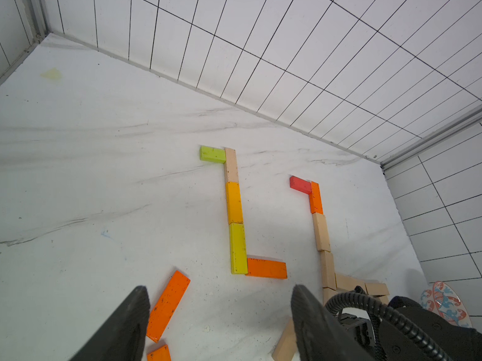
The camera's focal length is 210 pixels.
Prompt: How far forward until the jaws are level with the lime block seen at (211, 155)?
Response: Approx. 38.5 cm.

Prompt: Exercise: find the lateral displacement from the fingertips to the lime block seen at (211, 155).
Response: Approximately 0.7 cm to the left.

